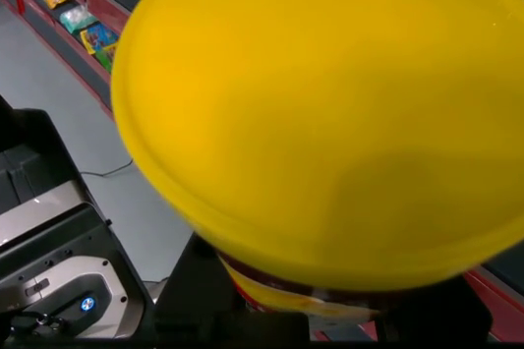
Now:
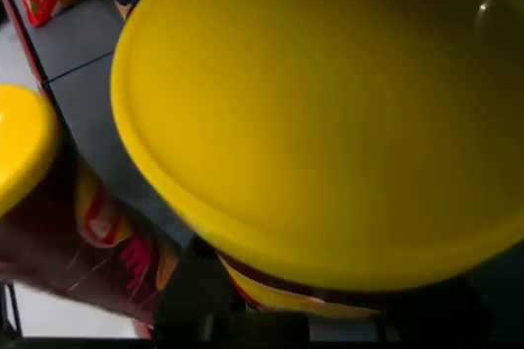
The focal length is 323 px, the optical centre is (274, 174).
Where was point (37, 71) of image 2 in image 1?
out of view
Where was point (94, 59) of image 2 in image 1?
out of view
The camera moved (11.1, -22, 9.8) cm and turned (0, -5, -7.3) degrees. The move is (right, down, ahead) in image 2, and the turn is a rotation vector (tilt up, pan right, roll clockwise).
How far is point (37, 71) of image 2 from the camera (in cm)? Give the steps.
Same point in image 1: out of view, so can't triangulate
Depth ≈ 47.6 cm
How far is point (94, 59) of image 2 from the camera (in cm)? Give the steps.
Same point in image 1: out of view, so can't triangulate
Depth ≈ 47.9 cm
